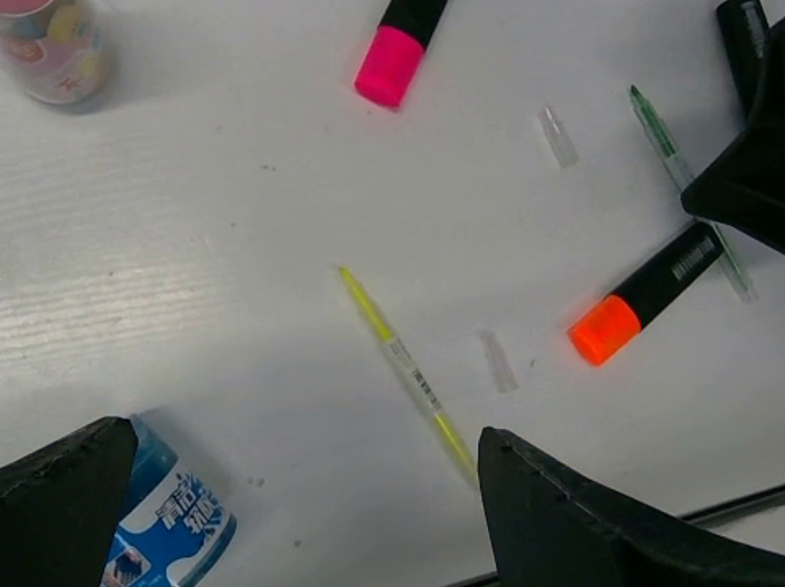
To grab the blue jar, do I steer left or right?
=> Left!
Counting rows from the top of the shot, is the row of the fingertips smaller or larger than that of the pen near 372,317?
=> The row number is larger for the fingertips.
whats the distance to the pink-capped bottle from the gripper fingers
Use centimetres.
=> The gap is 18.4 centimeters.
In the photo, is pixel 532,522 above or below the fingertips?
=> In the photo, pixel 532,522 is below the fingertips.
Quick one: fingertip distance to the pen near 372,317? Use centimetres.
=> I estimate 19.2 centimeters.
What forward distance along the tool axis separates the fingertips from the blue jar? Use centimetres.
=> About 3.3 centimeters, forward only.
